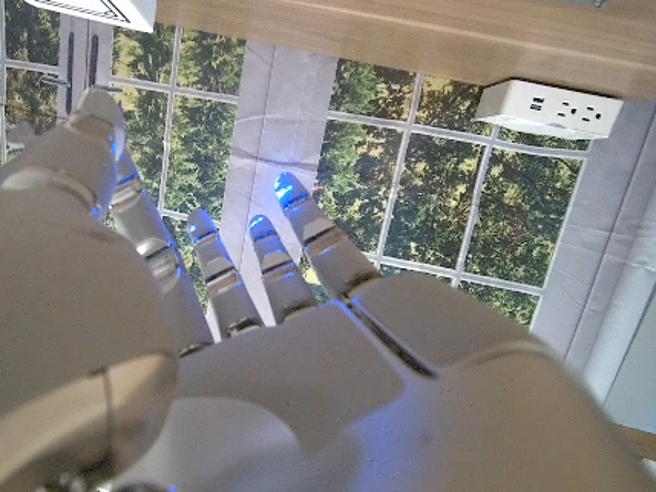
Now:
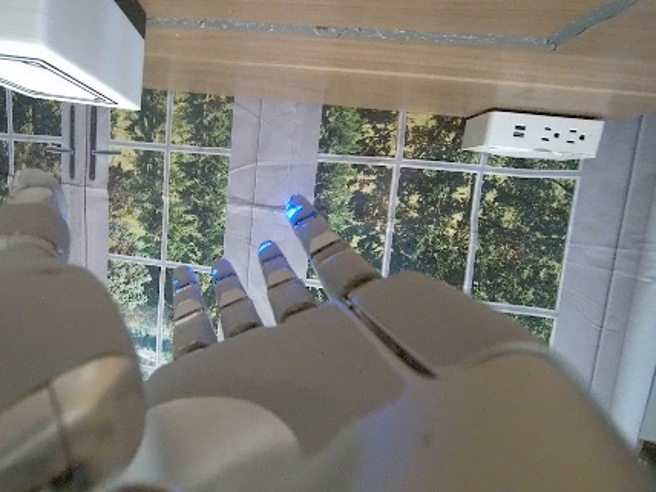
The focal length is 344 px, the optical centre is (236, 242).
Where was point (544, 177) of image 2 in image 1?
[552, 155]
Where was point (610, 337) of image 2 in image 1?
[591, 318]
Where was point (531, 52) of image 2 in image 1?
[572, 9]
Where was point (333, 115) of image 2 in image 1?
[348, 71]
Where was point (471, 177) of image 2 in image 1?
[480, 149]
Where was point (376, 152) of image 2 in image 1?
[388, 114]
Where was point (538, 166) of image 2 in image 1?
[548, 144]
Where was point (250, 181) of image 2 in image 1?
[256, 134]
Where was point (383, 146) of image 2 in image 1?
[396, 108]
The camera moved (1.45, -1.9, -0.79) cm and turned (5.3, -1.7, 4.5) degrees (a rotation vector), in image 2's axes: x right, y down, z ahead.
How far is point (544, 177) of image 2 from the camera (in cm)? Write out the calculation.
Match in image 1: (552, 155)
Lens distortion: small, but non-square pixels can throw off triangulation
Estimated depth ≈ 51.8 cm
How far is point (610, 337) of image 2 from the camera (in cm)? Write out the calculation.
Match in image 1: (591, 318)
Lens distortion: small, but non-square pixels can throw off triangulation
Estimated depth ≈ 49.3 cm
